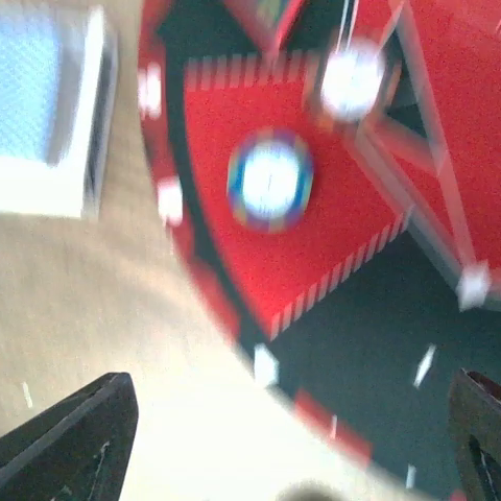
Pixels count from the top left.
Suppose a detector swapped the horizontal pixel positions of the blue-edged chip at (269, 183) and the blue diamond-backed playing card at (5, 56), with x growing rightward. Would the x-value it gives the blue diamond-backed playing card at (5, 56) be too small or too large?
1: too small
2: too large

2

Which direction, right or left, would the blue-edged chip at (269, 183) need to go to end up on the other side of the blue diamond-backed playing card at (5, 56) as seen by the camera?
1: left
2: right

1

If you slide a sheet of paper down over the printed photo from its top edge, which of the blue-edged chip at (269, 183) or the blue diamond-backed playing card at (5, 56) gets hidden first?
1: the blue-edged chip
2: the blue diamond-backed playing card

2

